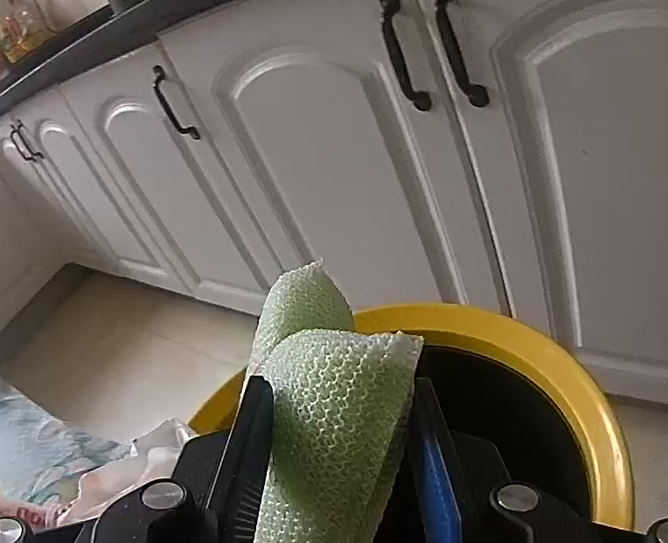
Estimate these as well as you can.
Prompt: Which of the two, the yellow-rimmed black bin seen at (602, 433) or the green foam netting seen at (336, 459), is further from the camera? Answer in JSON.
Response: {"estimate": "yellow-rimmed black bin"}

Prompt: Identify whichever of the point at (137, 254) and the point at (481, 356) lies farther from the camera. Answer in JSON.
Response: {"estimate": "point at (137, 254)"}

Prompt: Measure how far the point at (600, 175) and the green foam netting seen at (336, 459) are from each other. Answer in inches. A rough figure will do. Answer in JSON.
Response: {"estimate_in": 17}

